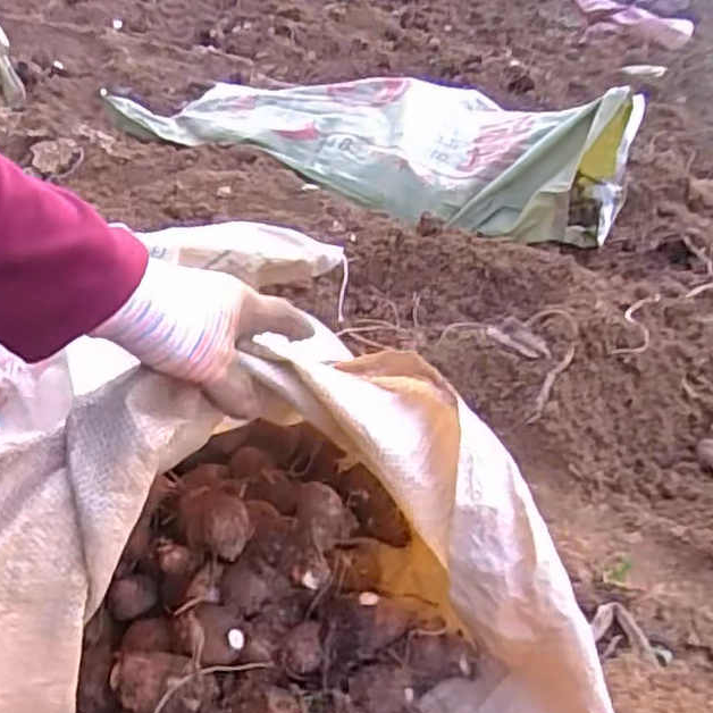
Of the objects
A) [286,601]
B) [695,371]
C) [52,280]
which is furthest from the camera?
[695,371]

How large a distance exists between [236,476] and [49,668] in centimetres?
27.2

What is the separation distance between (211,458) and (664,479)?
594mm

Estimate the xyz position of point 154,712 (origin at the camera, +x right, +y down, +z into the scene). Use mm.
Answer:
(-136, 238, 514)

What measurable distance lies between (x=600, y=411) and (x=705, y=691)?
1.175 ft

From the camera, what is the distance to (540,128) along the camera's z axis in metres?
1.418

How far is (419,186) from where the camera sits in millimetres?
1386

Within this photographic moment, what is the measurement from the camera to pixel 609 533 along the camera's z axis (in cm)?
88.9

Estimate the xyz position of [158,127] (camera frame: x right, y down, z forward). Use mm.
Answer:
(-386, -446, 1448)

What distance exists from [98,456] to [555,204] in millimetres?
1105

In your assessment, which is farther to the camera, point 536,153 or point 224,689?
point 536,153

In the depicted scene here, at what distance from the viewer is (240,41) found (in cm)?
263.5

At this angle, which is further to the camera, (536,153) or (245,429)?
(536,153)

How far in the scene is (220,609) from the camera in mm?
569

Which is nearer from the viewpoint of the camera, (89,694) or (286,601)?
(89,694)

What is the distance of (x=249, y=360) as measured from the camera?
18.94 inches

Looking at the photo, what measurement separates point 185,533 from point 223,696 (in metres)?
0.149

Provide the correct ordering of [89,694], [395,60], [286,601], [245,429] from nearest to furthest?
[89,694] < [286,601] < [245,429] < [395,60]

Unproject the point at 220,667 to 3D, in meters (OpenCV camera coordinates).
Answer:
(-0.097, 0.219, 0.546)

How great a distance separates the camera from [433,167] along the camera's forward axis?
1423mm

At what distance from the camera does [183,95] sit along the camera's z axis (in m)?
1.872

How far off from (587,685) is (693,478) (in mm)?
579

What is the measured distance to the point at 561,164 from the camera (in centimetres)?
135.1
